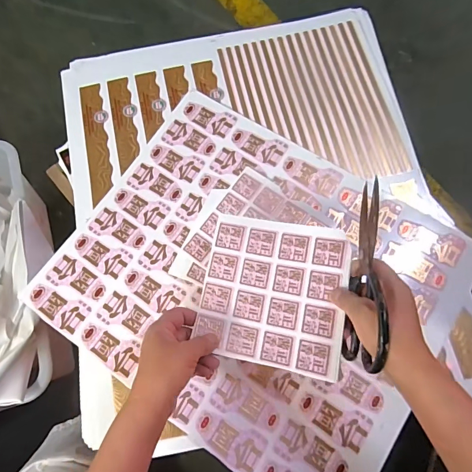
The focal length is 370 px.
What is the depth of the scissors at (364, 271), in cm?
39.3
